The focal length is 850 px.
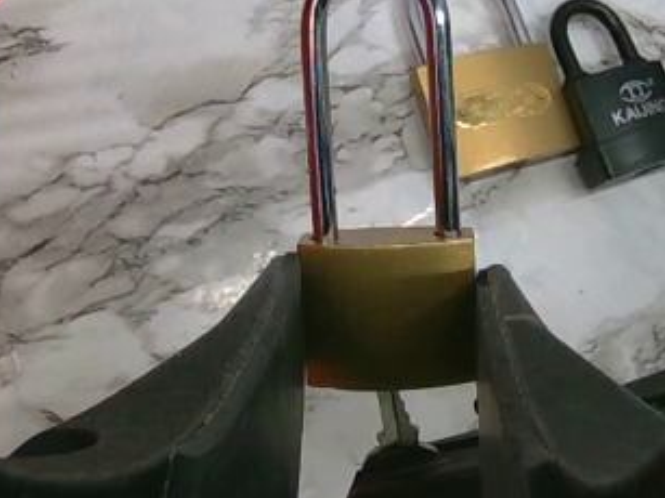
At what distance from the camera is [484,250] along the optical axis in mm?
357

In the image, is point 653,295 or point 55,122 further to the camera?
point 653,295

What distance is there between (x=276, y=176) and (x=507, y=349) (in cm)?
24.3

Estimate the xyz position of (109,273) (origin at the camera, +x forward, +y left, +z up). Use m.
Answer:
(0.318, 0.079, -0.008)

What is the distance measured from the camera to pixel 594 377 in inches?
3.66

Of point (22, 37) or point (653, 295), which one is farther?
point (653, 295)

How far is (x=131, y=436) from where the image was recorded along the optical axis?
0.081 meters

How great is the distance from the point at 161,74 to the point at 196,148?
1.26 inches

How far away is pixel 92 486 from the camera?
0.193 feet

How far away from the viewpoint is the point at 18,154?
31.6 centimetres

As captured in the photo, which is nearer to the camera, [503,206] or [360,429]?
[360,429]

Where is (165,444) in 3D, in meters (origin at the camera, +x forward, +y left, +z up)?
(0.079, 0.015, -0.017)

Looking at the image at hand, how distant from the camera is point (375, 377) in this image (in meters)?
0.142

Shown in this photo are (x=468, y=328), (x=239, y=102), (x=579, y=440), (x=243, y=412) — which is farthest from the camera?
(x=239, y=102)

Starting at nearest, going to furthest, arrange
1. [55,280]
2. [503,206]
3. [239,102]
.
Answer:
[55,280]
[239,102]
[503,206]

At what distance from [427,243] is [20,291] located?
0.211 metres

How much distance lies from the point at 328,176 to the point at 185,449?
72 mm

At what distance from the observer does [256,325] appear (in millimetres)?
116

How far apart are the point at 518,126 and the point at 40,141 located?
7.42 inches

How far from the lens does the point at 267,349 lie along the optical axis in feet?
0.368

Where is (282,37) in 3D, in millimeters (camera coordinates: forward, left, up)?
(350, 20, 88)

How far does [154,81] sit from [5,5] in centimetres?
6.0

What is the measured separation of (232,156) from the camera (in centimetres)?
33.6
